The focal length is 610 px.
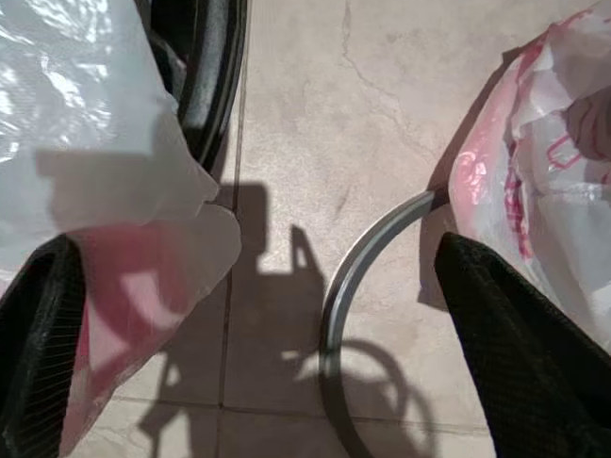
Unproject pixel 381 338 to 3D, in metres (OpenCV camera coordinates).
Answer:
(0.052, 0.077, 0.433)

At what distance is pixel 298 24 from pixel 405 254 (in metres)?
0.174

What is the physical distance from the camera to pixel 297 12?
1.396 ft

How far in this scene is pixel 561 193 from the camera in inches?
14.54

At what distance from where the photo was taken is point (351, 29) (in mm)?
430

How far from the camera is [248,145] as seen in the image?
0.425 meters

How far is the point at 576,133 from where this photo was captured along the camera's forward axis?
1.279 feet

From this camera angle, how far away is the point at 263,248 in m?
0.426

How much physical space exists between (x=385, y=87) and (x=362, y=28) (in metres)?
0.042

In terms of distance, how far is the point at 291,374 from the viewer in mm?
428

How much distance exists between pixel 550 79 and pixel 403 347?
192mm

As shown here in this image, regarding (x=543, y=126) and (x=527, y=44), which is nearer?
(x=543, y=126)

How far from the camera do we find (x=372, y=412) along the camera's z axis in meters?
0.433

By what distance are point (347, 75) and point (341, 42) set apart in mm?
22

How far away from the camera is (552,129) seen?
0.388m

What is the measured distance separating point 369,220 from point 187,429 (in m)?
0.197

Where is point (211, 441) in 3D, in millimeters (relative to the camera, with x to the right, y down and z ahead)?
(-68, 153, 424)

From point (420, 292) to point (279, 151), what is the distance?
13.8cm

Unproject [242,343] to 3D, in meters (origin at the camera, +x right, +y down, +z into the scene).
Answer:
(-0.045, 0.081, 0.425)
